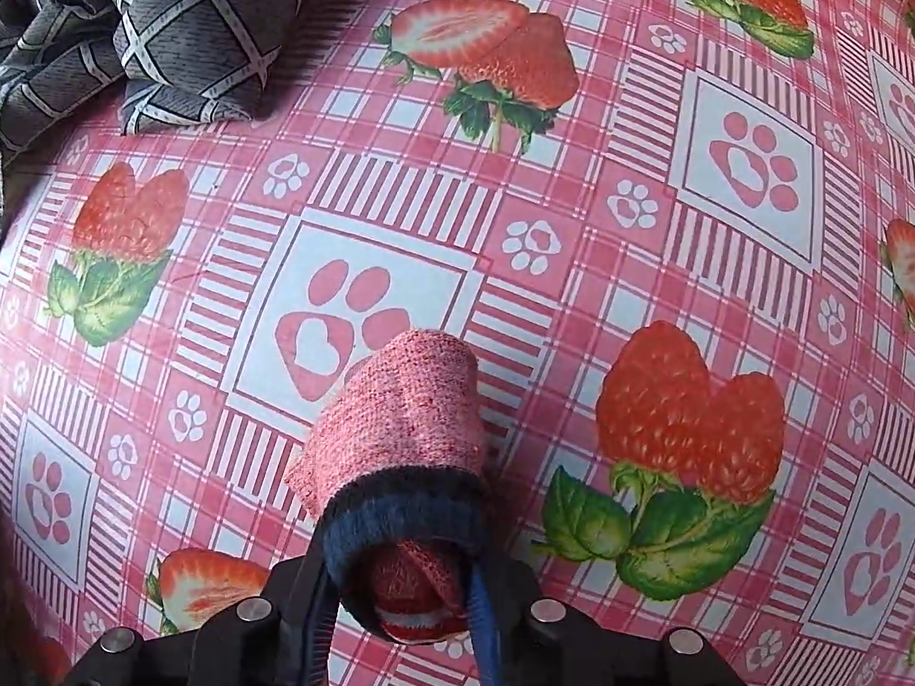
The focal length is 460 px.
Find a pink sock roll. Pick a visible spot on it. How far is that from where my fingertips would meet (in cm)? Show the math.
Where the fingertips would meet: pixel (405, 532), depth ≈ 12.9 cm
Pink sock roll: pixel (404, 448), depth ≈ 9.9 cm
Forward = object depth − fingertip depth = 9.9 − 12.9 = -3.0 cm
Right of the fingertips ≈ 0.0 cm
Down from the fingertips ≈ -2.7 cm
Total distance = √(forward² + right² + down²) = √((-3.0)² + 0.0² + (-2.7)²) = 4.0 cm
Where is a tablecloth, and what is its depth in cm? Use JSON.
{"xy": [731, 313], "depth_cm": 12.3}
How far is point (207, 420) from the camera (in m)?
0.157
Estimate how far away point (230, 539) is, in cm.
15.5
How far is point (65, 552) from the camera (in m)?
0.174
